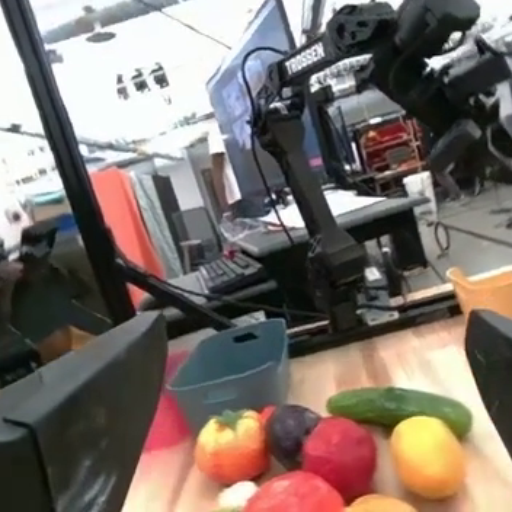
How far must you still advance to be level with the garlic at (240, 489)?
The garlic at (240, 489): 9 inches.
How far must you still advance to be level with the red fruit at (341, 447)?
The red fruit at (341, 447): 9 inches.
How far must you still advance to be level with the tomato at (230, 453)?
The tomato at (230, 453): 11 inches.
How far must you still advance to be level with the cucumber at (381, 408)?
The cucumber at (381, 408): 12 inches.
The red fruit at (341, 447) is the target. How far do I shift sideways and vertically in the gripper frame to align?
Move the gripper 2 inches right and 10 inches down.
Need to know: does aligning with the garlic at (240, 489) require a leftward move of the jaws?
Yes
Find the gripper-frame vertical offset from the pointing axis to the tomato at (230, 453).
The up/down move of the end effector in its own frame that lines it up with the tomato at (230, 453) is 12 inches down.
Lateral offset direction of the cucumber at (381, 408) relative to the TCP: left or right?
Looks like right.
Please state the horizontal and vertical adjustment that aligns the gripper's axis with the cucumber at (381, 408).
The sideways and vertical offset from the gripper's axis to the cucumber at (381, 408) is 4 inches right and 11 inches down.
